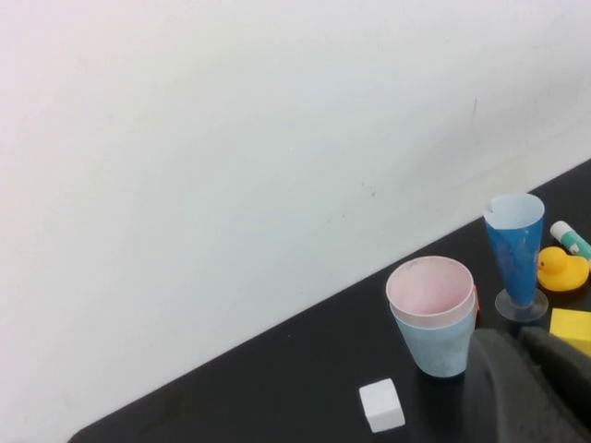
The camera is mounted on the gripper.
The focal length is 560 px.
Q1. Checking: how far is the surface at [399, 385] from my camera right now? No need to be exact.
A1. I'd say 58 cm.

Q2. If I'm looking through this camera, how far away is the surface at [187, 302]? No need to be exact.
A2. Depth: 65 cm.

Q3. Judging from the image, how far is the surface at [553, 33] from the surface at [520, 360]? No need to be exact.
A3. 68 cm

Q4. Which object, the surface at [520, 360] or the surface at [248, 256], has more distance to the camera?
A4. It's the surface at [248, 256].

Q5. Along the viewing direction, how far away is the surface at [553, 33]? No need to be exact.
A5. It's about 68 cm away.

